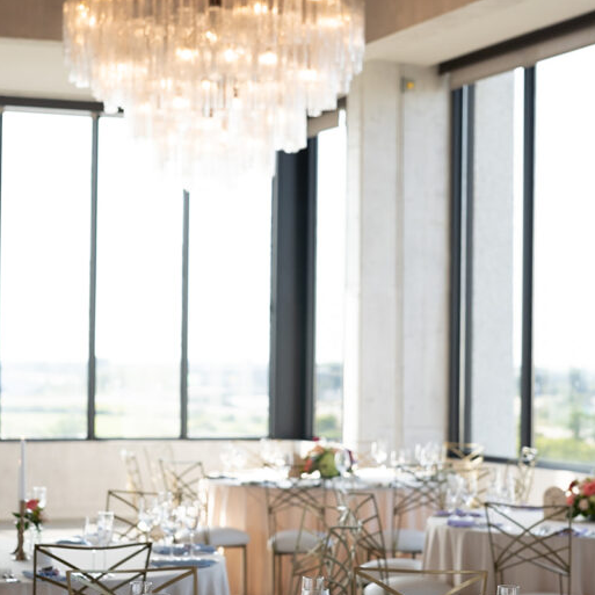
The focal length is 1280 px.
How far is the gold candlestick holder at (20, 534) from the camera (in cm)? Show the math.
Opposite edges: (19, 499), (20, 562)
True size ≈ 29.1 cm
Apparent size = √((20 − 19)² + (562 − 499)²) = 63 px
Distance = focal length × true size ÷ apparent size = 1280 × 29.1 ÷ 63 = 591.2 cm
